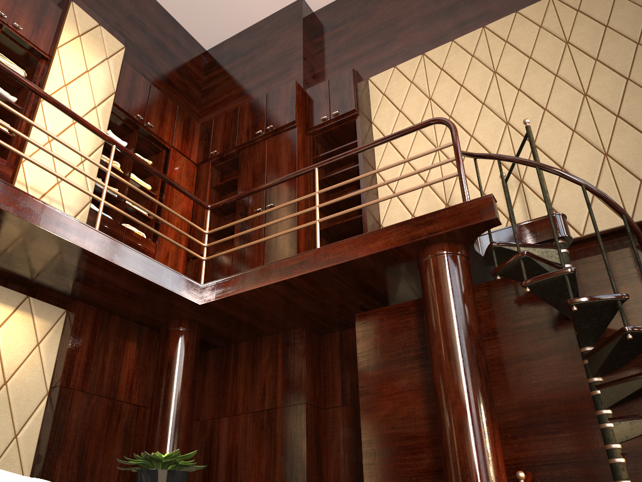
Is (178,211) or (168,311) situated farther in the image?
(178,211)

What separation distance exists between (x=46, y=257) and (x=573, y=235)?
349 centimetres

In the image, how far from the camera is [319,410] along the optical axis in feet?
14.2

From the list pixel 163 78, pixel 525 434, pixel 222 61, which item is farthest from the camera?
pixel 222 61

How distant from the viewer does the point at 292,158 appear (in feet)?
16.9

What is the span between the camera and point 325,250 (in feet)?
12.0

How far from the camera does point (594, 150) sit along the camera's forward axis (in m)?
4.09

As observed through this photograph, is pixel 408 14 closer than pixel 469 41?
No

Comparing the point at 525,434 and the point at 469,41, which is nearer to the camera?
the point at 525,434

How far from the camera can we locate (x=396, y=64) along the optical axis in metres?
5.61

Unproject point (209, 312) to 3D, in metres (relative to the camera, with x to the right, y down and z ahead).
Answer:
(-0.84, 0.54, 4.19)

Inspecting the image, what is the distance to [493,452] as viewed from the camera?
2.77 metres

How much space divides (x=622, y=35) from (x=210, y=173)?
3846 millimetres

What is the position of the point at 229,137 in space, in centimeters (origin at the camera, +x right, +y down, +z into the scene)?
(-94, -106, 572)

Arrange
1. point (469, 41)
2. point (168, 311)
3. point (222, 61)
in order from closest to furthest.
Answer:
point (168, 311) < point (469, 41) < point (222, 61)

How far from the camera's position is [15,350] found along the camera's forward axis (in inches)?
140

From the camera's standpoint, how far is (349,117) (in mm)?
5211

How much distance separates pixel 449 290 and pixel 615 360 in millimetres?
905

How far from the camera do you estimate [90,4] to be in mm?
5585

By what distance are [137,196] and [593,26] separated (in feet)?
14.0

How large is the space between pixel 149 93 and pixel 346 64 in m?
2.09

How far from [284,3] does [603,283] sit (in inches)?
201

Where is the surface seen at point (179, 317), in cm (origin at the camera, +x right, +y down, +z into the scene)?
(-109, 59, 428)
